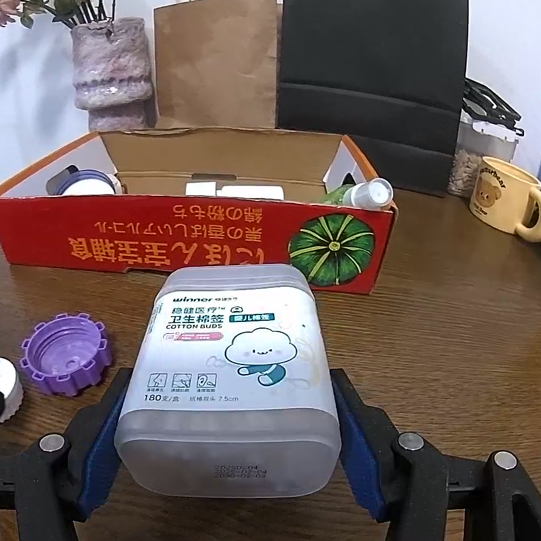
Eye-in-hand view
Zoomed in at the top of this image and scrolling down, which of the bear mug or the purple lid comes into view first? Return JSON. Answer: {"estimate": "the bear mug"}
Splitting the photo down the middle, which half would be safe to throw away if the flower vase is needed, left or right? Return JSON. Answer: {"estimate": "right"}
